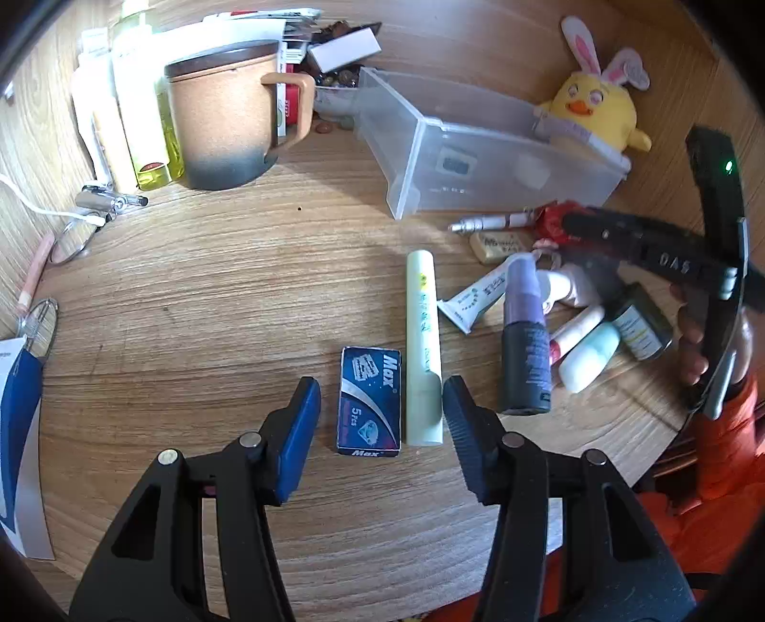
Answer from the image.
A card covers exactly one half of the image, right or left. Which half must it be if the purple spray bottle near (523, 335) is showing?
left
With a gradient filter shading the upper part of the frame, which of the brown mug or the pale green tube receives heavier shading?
the brown mug
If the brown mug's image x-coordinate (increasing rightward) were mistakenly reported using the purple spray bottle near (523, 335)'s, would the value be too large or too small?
too large
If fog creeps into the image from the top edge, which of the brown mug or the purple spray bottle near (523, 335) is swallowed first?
the brown mug
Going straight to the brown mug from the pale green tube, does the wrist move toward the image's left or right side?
left
